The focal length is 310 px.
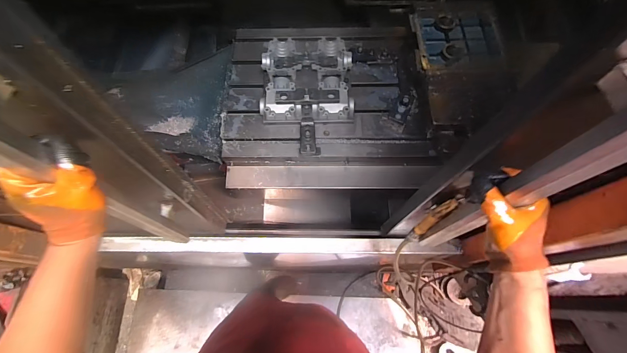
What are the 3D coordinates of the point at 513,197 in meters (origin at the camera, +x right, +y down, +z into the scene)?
(0.245, 0.025, 0.395)

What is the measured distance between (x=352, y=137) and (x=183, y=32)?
1484 mm

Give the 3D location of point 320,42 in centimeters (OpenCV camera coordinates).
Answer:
(2.2, -47.0, 107.1)

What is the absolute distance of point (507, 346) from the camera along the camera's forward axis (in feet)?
1.31

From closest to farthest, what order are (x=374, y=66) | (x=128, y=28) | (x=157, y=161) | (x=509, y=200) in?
(x=509, y=200)
(x=157, y=161)
(x=374, y=66)
(x=128, y=28)

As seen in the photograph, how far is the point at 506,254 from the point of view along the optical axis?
1.337 ft

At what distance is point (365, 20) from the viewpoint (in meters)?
1.85

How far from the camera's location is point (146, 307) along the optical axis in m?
1.42

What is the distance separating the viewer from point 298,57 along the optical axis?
1037mm

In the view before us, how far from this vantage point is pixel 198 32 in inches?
74.36

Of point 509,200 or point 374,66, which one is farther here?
point 374,66

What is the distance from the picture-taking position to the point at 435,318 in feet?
4.65

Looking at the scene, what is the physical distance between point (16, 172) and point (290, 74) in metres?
0.84

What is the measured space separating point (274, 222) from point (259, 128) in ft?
1.18

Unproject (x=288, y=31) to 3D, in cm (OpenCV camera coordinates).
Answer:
(-10.1, -57.9, 121.4)

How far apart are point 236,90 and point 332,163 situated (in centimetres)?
43.5

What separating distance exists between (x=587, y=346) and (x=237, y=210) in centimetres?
101.4

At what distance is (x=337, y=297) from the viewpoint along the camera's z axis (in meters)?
1.47

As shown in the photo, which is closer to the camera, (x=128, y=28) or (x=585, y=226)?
(x=585, y=226)

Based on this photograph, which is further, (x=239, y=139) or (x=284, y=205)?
(x=284, y=205)

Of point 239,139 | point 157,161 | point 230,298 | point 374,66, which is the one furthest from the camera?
point 230,298

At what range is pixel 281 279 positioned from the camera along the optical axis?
1.45 metres

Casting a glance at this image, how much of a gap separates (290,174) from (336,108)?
0.27 m
